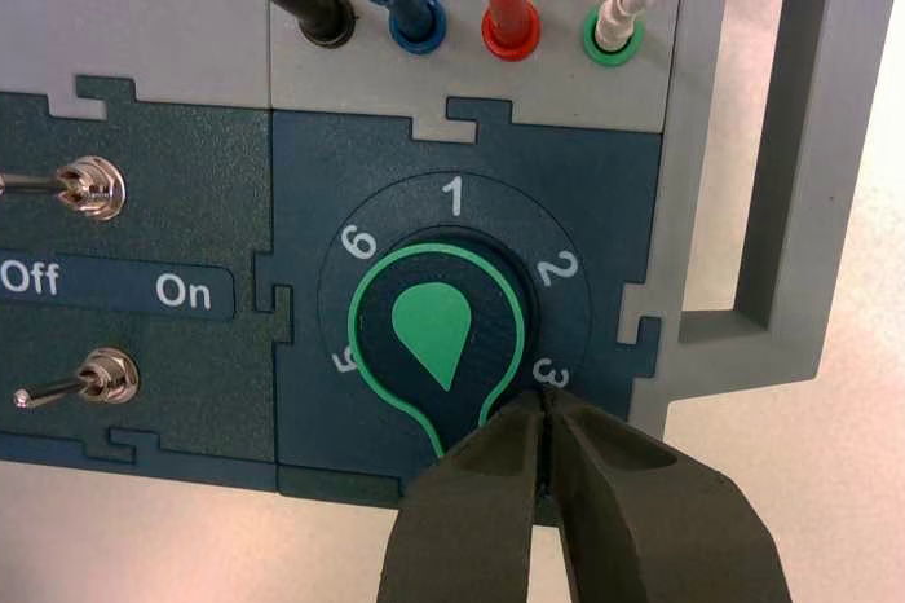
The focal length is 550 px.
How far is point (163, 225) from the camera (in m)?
0.150
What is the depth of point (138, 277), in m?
0.154
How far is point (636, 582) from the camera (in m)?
0.071
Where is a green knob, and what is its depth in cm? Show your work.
Position in the image: (433, 324)
Endpoints: (377, 262), (504, 389)
Apparent span = sqrt((504 - 377)^2 + (389 - 262)^2) = 180 px
Real span: about 4.1 cm
Distance = focal length * real span / apparent span = 550 * 4.1 / 180 = 12.5 cm
